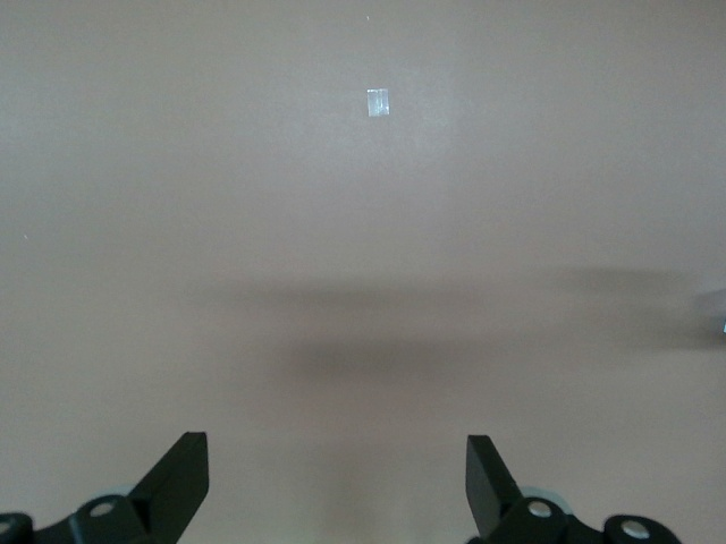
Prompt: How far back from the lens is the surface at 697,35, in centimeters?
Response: Relative to the camera, the surface at 697,35 sits at a depth of 49.0 centimeters.

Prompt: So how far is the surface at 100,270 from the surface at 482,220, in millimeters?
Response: The surface at 482,220 lies at a distance from the surface at 100,270 of about 486 millimeters.

